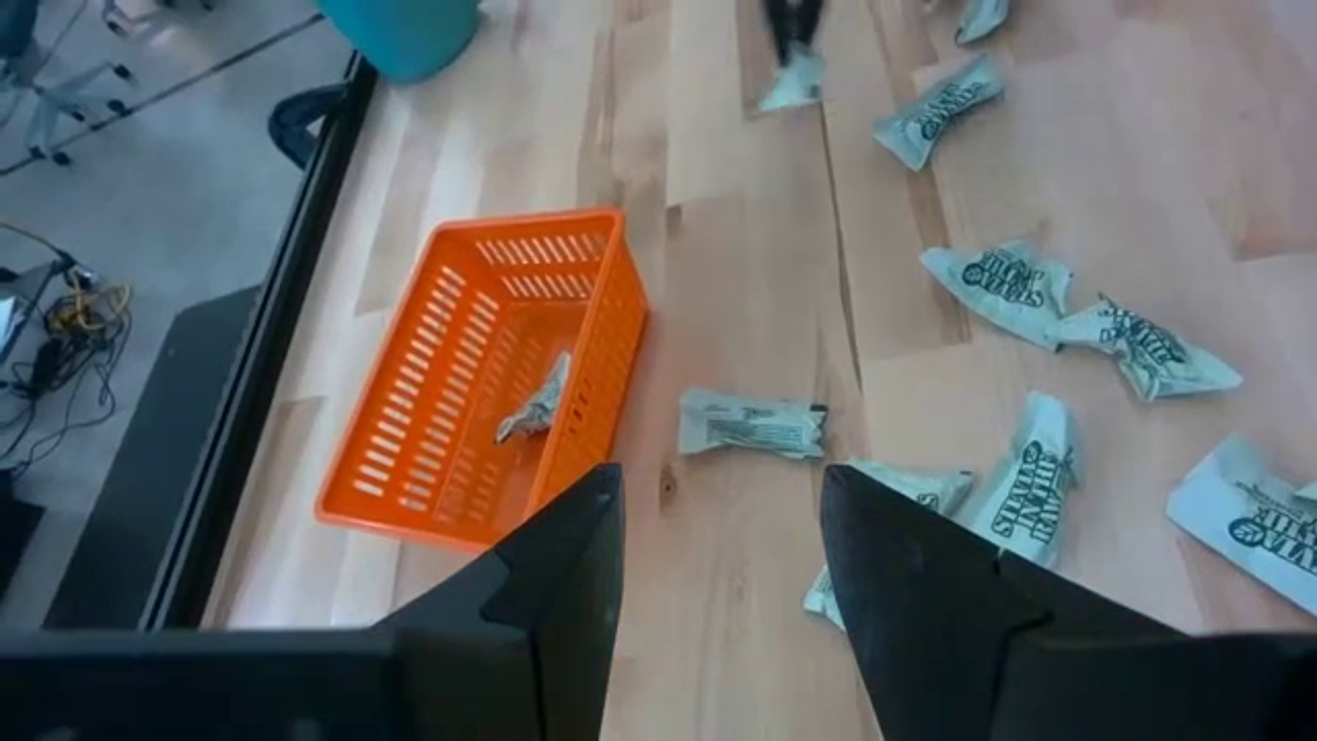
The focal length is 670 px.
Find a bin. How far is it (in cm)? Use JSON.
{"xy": [484, 381], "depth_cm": 34.5}
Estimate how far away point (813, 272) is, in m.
0.30
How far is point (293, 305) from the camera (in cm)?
44.6
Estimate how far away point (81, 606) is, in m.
1.76
